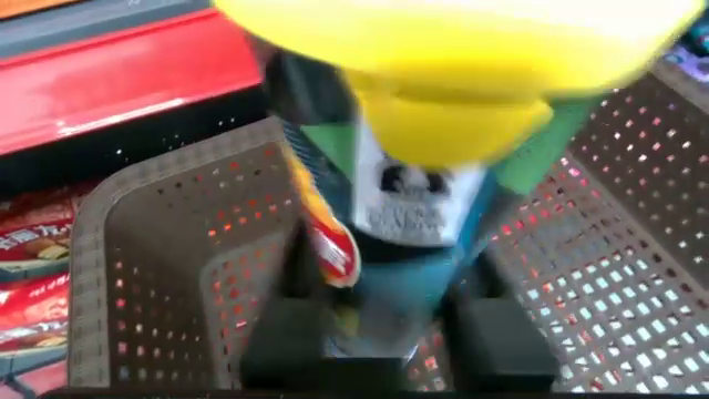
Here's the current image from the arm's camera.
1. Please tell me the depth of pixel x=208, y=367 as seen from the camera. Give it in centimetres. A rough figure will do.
22 centimetres
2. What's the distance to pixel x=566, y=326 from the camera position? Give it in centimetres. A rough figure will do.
24 centimetres
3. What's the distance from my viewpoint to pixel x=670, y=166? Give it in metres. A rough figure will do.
0.24 metres
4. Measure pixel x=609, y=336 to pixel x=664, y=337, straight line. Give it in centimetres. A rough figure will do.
3 centimetres
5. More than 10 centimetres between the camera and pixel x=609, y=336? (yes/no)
yes
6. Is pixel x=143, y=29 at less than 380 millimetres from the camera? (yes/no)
yes
